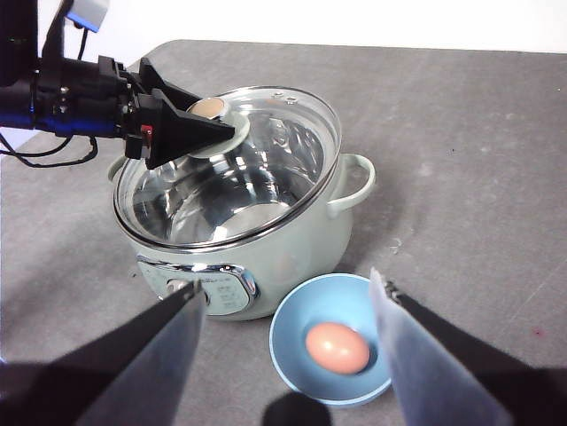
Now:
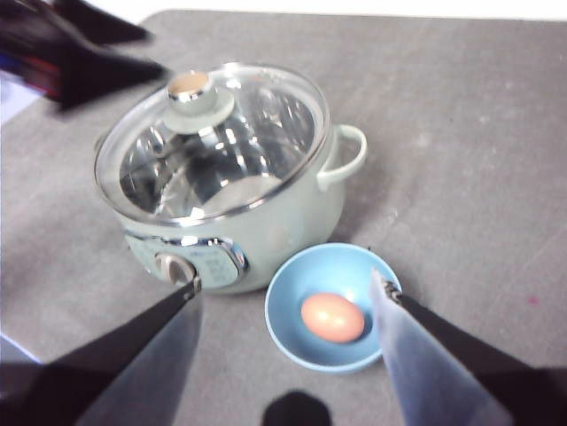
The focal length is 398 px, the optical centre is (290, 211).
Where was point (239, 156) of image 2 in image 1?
[249, 183]
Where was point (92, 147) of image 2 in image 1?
[104, 174]
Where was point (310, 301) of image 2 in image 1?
[315, 330]
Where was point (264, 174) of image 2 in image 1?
[273, 201]
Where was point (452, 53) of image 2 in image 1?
[452, 85]
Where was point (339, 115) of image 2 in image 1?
[343, 145]
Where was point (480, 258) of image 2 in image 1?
[484, 289]
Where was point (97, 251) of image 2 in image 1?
[103, 278]
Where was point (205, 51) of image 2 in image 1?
[213, 80]
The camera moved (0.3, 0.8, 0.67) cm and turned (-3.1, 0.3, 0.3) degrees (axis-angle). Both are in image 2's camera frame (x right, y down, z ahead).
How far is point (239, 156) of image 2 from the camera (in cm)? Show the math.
In image 1: (249, 183)
Lens distortion: small
Corrected for the turn = (249, 183) rotated by (3.1, -0.3, -0.3) degrees = (246, 161)
Disparity in x = 246 − 239 = 7 px, too small to triangulate
Estimated depth ≈ 52.1 cm
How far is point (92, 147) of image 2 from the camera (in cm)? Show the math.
In image 1: (104, 174)
Lens distortion: small
Corrected for the turn = (104, 174) rotated by (3.1, -0.3, -0.3) degrees = (100, 153)
Disparity in x = 100 − 92 = 8 px, too small to triangulate
Estimated depth ≈ 66.8 cm
